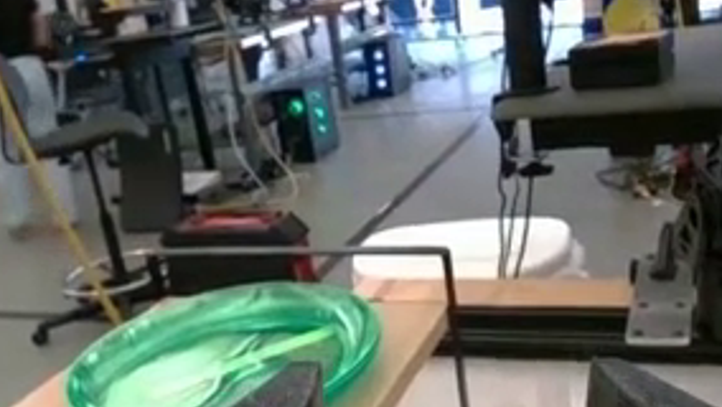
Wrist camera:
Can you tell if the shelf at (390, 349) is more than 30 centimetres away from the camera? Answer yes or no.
Yes.

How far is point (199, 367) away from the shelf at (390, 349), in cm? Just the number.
9.7

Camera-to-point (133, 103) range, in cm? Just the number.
381.4

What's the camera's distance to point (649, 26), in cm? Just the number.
102.3

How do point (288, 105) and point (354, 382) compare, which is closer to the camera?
point (354, 382)

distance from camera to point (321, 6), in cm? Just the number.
468.1

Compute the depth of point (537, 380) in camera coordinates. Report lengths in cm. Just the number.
64.8

